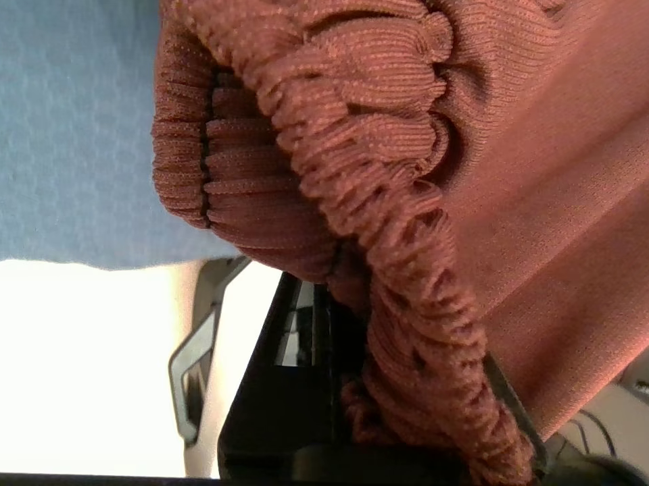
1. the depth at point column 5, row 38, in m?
Approx. 0.122 m.
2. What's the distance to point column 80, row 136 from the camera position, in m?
Approx. 0.145 m.
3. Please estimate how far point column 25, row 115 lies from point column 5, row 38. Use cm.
Approx. 2.3 cm.
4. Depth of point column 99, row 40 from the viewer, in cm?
Approx. 12.7 cm.
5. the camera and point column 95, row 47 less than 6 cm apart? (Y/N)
N.
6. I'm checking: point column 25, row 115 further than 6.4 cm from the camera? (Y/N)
Y.
